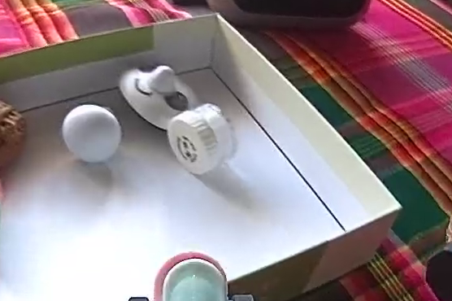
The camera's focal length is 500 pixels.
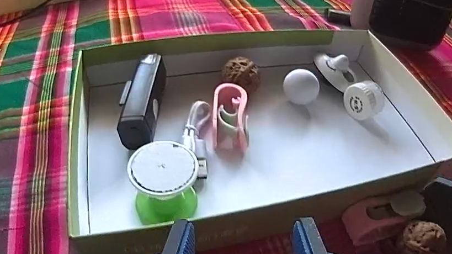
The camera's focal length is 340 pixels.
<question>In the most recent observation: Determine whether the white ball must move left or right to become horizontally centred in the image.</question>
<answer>Left</answer>
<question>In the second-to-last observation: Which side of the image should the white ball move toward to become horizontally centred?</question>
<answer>Right</answer>
